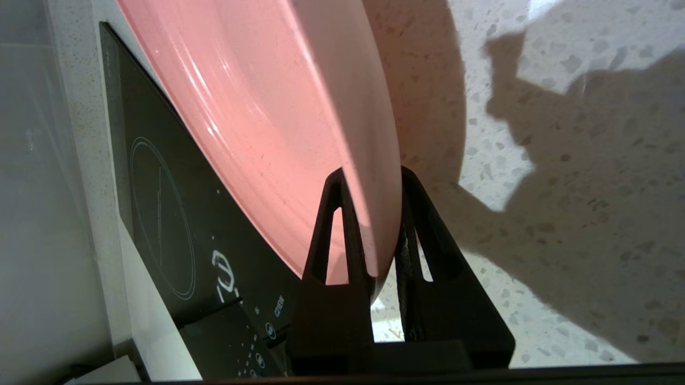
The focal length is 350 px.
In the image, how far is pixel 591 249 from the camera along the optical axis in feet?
0.323

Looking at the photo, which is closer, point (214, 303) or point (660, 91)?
point (660, 91)

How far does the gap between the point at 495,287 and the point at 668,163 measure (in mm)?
61

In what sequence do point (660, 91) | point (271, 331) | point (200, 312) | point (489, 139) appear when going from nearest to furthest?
point (660, 91) → point (489, 139) → point (271, 331) → point (200, 312)

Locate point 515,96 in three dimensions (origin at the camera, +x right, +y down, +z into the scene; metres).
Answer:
(0.052, -0.030, 0.104)

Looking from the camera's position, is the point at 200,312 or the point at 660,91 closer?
the point at 660,91

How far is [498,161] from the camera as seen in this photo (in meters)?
0.112

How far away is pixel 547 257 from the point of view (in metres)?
0.108

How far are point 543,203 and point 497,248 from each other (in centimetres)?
2.3

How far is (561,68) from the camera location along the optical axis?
9.4 centimetres

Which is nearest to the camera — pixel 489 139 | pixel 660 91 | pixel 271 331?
pixel 660 91

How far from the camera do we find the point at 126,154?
18.63 inches

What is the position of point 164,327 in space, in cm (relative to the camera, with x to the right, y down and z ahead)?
(-29.2, 21.4, 56.9)

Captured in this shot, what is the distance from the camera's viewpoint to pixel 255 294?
26.9cm

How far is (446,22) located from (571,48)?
3.9cm

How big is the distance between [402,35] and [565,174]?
73 mm

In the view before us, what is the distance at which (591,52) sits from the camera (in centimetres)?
8.8

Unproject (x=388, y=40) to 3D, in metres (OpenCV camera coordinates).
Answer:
(0.018, -0.060, 0.132)

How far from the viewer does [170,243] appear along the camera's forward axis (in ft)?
1.360

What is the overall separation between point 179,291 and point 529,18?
460 mm

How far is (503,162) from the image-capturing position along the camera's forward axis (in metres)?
0.111

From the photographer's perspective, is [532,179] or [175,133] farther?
[175,133]

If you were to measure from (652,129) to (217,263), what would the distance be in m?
0.308
